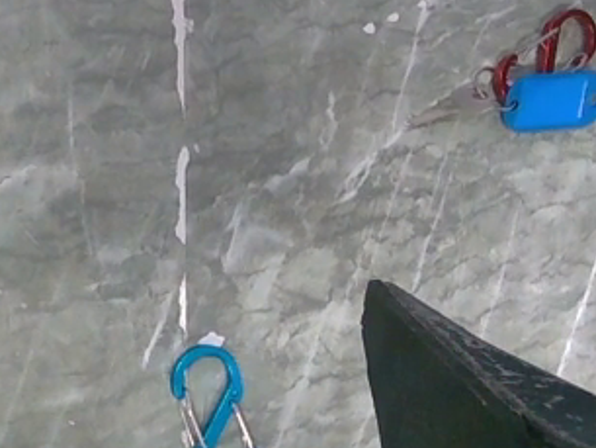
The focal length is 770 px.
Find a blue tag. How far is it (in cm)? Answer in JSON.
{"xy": [546, 100], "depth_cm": 28.0}
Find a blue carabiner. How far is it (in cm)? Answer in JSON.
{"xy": [204, 439], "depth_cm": 24.3}
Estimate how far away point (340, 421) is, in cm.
26.2
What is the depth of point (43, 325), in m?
0.232
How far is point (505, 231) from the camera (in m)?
0.285
